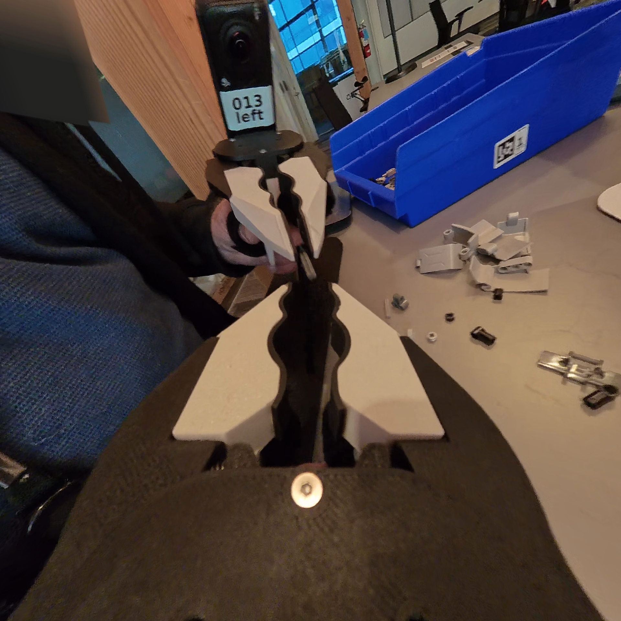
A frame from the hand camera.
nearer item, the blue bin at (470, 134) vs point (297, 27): blue bin at (470, 134)
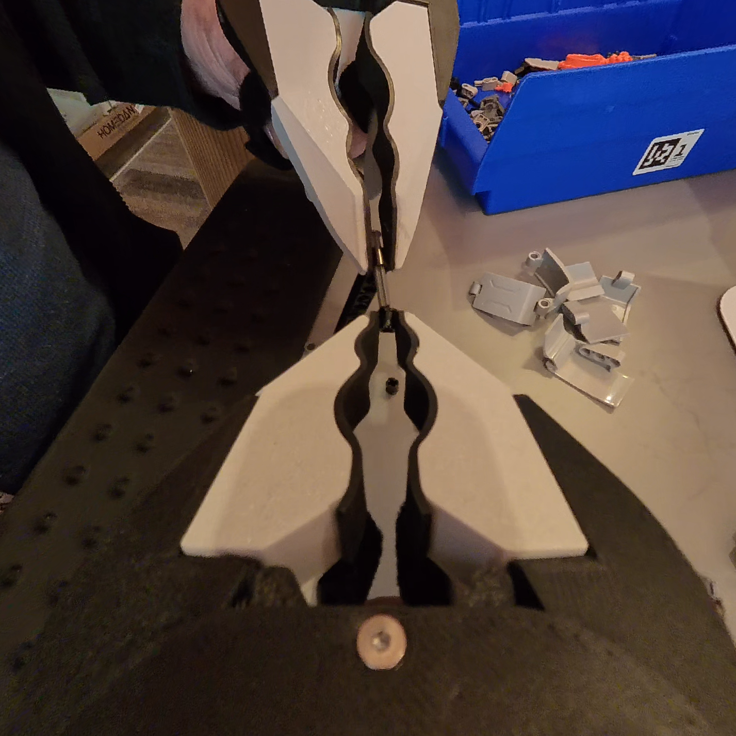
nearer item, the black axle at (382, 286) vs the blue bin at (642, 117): black axle
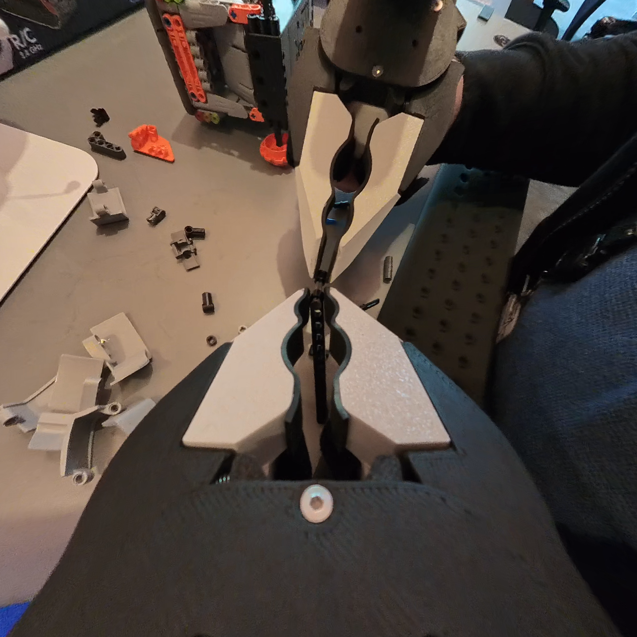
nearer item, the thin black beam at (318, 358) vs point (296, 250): thin black beam at (318, 358)
